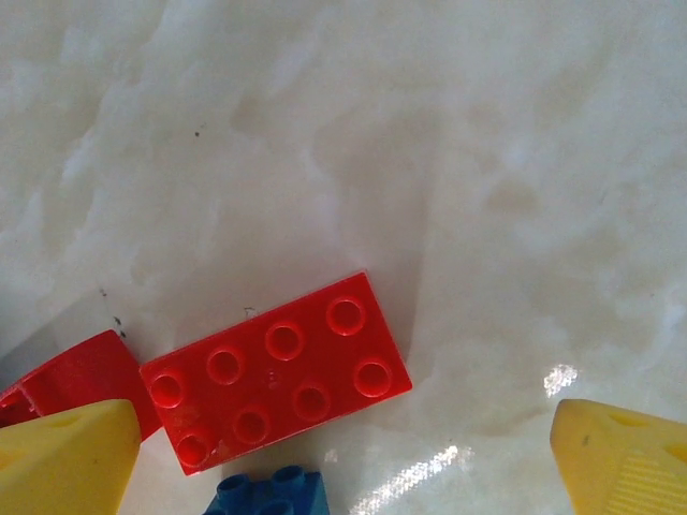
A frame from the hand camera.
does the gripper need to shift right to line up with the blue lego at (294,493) no
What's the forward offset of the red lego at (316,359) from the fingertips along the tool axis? around 1.3 cm
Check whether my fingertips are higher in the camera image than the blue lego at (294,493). yes
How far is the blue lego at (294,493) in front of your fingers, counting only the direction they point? around 0.7 cm
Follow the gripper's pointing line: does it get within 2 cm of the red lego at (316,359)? yes
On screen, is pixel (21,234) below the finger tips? no
